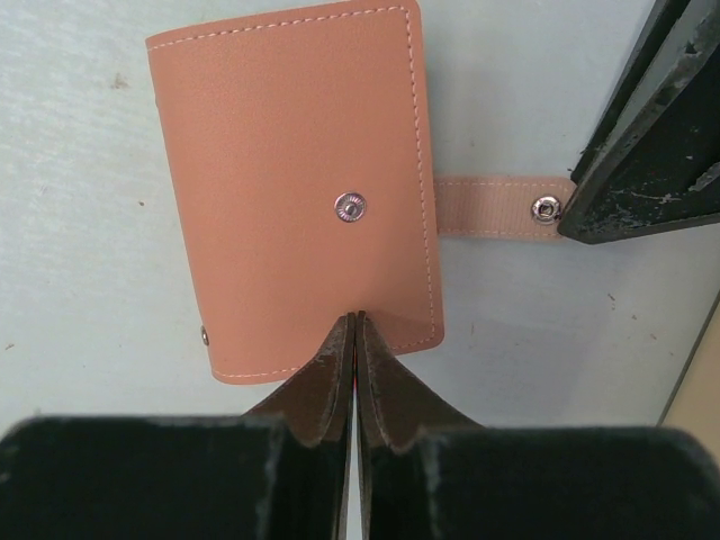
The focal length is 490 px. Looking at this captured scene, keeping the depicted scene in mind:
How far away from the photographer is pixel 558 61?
0.547 ft

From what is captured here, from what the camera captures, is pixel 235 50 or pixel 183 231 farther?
pixel 183 231

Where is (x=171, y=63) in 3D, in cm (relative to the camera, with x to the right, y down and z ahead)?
(-4.8, -5.3, 12.3)

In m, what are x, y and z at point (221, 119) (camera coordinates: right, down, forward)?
(-0.036, -0.039, 0.127)

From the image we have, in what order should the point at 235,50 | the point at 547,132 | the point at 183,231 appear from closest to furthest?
1. the point at 235,50
2. the point at 183,231
3. the point at 547,132

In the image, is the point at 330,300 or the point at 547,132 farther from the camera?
the point at 547,132

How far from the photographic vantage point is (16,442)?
33mm

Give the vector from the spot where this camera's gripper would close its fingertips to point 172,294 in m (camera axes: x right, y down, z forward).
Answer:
(-0.062, -0.009, 0.016)

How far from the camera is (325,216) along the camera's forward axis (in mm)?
137

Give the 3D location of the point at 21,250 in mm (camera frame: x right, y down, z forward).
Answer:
(-107, -6, 152)

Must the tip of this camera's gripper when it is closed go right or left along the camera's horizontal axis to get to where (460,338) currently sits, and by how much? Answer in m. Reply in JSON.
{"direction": "right", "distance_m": 0.042}

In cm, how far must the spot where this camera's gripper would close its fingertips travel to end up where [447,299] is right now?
5.1

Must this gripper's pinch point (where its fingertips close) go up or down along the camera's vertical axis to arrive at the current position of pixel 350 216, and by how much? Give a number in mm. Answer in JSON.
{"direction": "up", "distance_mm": 32}

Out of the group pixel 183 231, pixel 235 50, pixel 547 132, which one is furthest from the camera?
pixel 547 132

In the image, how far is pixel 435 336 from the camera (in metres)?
0.155

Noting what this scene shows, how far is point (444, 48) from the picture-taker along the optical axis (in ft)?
0.520

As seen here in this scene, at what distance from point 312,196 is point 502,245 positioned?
8.4 centimetres

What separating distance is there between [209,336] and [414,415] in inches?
3.67

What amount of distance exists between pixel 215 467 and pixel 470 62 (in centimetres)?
16.1

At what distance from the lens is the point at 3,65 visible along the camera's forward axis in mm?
137

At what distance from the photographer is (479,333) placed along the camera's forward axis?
7.60 inches

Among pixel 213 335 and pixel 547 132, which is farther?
pixel 547 132

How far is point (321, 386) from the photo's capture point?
90 mm

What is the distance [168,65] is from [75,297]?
0.084 meters

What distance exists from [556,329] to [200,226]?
14.5cm

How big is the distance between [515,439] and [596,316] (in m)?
0.190

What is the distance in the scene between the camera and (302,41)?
0.400ft
